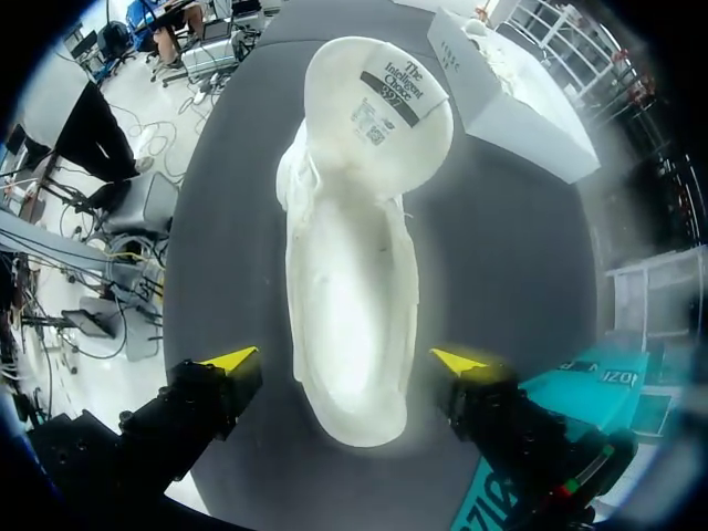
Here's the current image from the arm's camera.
### Check: the surface at x=218, y=111 nearer than 20 cm to camera?
A: No B: Yes
A

### What's the as-the-crow-flies distance from the surface at x=254, y=85 to the surface at x=475, y=172?
A: 18.0 cm B: 118.1 cm C: 63.1 cm D: 33.7 cm
D

### The surface at x=193, y=210 is how far from the surface at x=165, y=166?
A: 247.1 cm B: 130.1 cm C: 469.1 cm
B

### Range to the surface at x=193, y=210?
A: 37.8 cm B: 21.3 cm
B

### Which is the far one, the surface at x=165, y=166 or the surface at x=254, y=85?
A: the surface at x=165, y=166 B: the surface at x=254, y=85
A

### how far is the surface at x=206, y=191 from the surface at x=218, y=111 in real life
A: 23.9 cm B: 13.8 cm
B

### Which one is more distant from the lens: the surface at x=206, y=191 or the surface at x=475, y=172?
A: the surface at x=206, y=191 B: the surface at x=475, y=172
B

